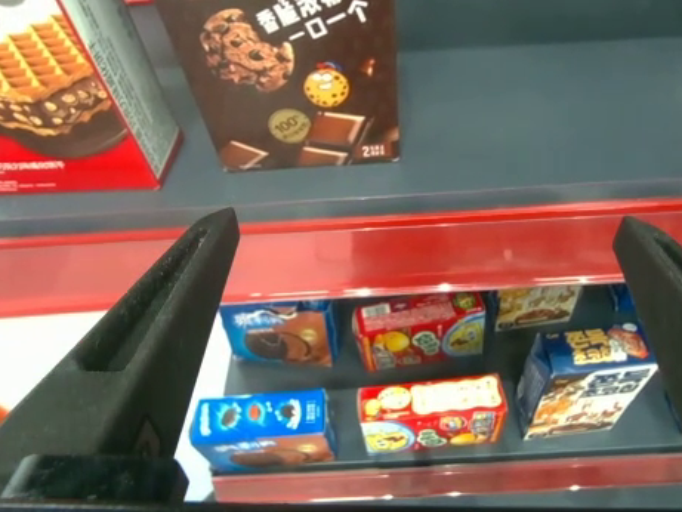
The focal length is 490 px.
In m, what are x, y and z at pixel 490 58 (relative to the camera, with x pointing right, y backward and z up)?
(0.089, -0.278, 0.117)

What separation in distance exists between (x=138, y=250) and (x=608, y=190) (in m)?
0.214

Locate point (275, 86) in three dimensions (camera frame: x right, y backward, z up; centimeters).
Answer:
(-2.6, -19.9, 6.9)

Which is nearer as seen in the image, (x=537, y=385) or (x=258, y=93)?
(x=258, y=93)

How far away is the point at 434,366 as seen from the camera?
54.9 centimetres

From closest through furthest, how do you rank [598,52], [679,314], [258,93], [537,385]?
1. [679,314]
2. [258,93]
3. [598,52]
4. [537,385]

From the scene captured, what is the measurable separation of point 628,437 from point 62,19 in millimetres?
554

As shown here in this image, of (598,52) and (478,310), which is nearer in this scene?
(598,52)

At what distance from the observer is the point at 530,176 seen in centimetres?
21.8

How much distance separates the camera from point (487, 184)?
217 mm

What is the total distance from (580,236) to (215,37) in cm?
17.1

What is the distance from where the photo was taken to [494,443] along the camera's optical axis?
48.3 cm

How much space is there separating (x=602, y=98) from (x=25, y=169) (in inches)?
11.15

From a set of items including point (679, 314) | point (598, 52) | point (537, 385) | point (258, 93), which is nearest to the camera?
point (679, 314)

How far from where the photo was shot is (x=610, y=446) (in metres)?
0.463

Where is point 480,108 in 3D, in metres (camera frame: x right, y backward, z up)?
(0.074, -0.251, 0.078)

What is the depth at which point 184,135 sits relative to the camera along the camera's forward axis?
0.251 metres

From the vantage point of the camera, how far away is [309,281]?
0.725 ft

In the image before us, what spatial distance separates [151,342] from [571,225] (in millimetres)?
183

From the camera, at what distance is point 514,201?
0.216m

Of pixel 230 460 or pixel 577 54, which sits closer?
pixel 577 54

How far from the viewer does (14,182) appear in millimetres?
229

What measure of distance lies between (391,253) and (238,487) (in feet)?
1.314
